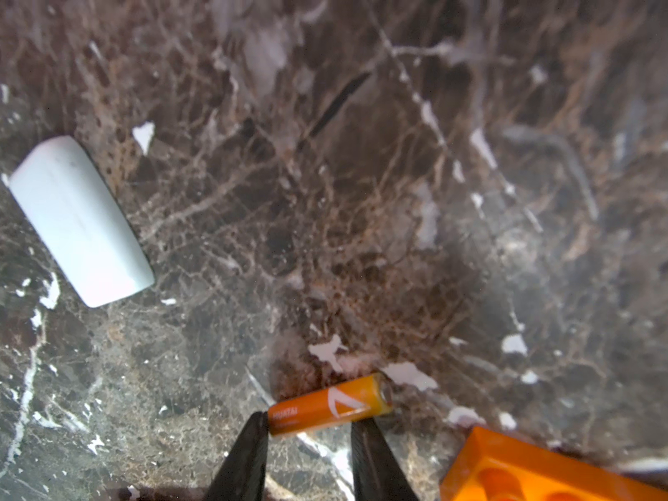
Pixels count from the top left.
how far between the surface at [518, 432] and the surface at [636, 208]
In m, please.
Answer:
~0.061m
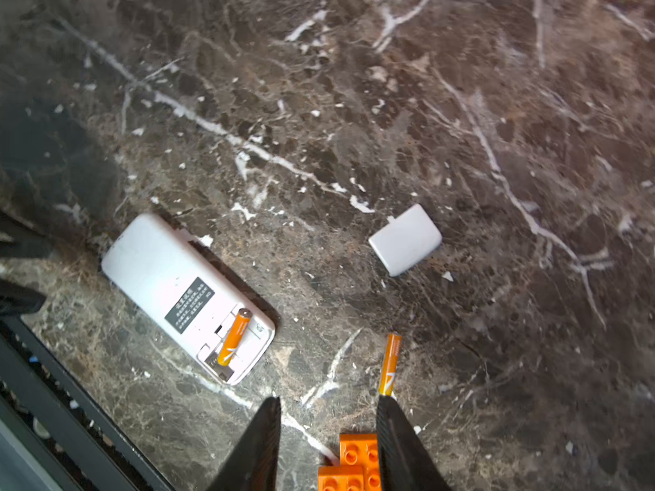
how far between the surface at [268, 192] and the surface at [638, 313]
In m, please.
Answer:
~0.301m
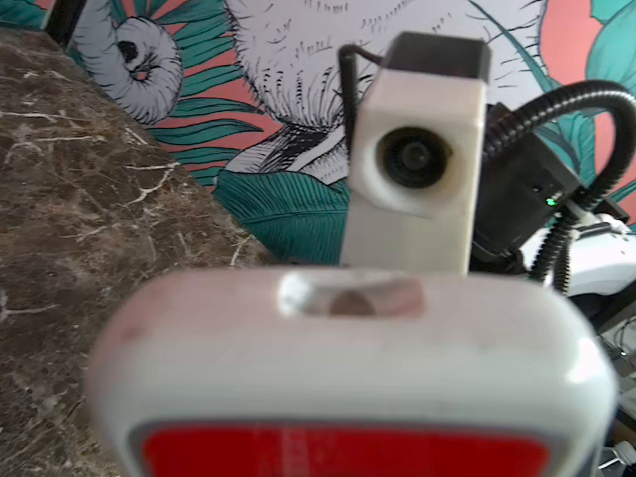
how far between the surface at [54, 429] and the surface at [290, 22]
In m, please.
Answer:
~0.607m
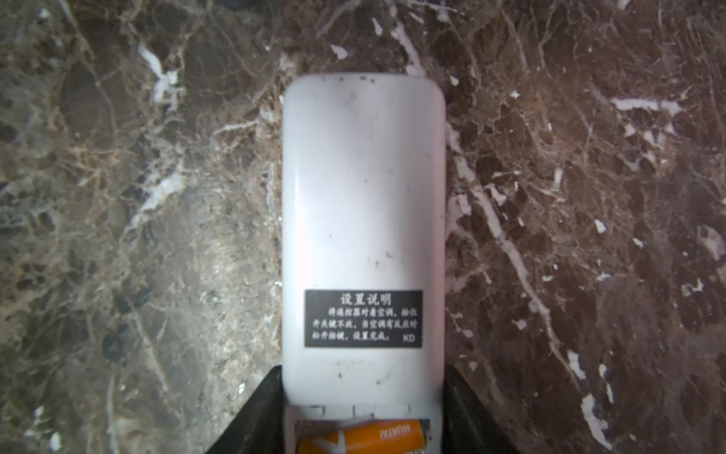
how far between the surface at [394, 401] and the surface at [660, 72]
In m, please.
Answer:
~0.206m
